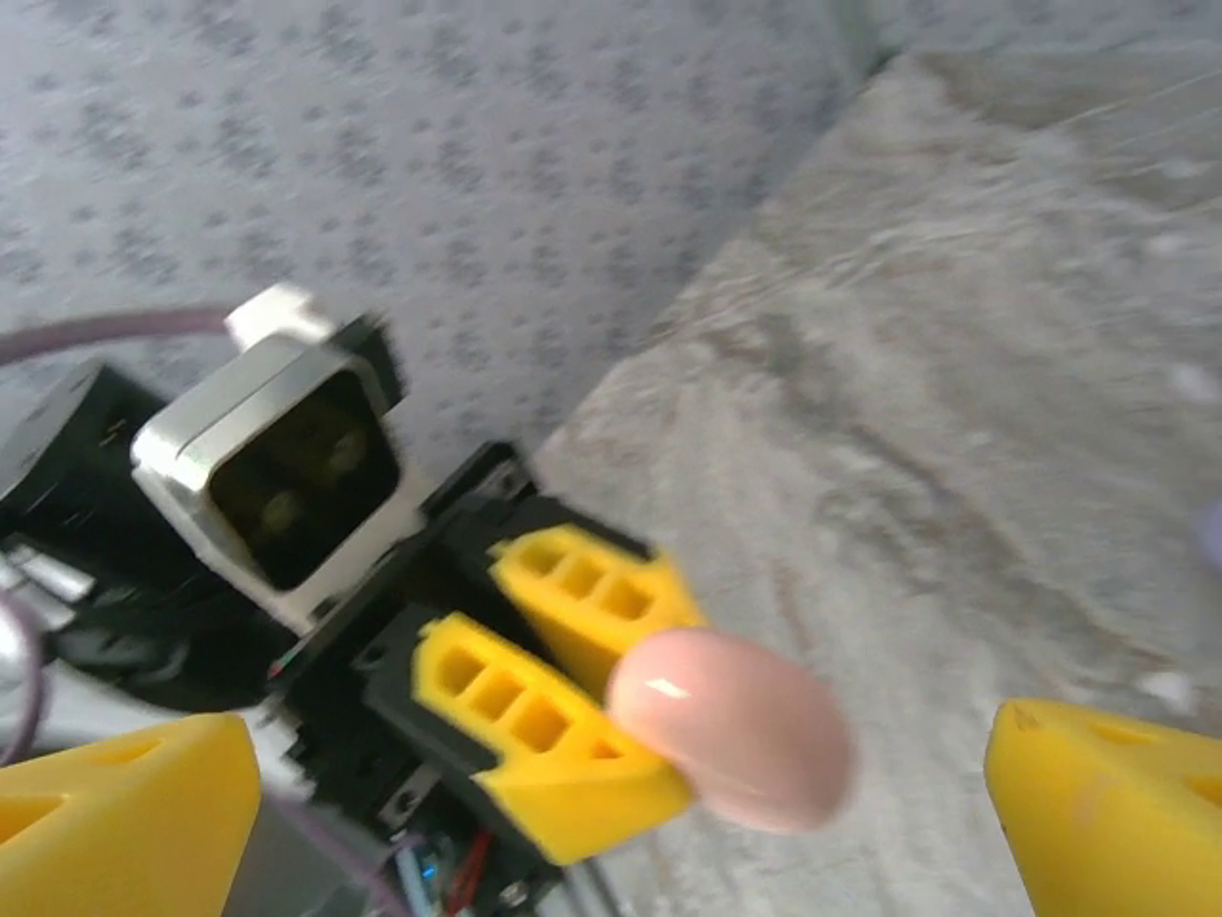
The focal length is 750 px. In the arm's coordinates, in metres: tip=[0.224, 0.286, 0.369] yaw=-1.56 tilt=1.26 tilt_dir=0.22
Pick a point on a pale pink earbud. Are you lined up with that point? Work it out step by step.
Pale pink earbud: pixel (745, 721)
Going straight down, the gripper lands: below the picture
Offset right in the picture: about -0.003 m
Offset up in the picture: about 0.019 m
Picture right, in the arm's axes = (cos(yaw), sin(yaw)) = (cos(-1.56), sin(-1.56)) = (0.011, -1.000)
Picture up, in the arm's axes = (-sin(yaw), cos(yaw)) = (1.000, 0.011)
Move = offset right * picture right + offset up * picture up = -0.003 * (0.011, -1.000) + 0.019 * (1.000, 0.011) = (0.019, 0.003) m
Target = tip + move = (0.224, 0.286) + (0.019, 0.003) = (0.243, 0.289) m
Length of the move = sqrt(0.019^2 + 0.003^2) = 0.019 m
Lined up (within 0.02 m)? 0.019 < 0.02, so yes
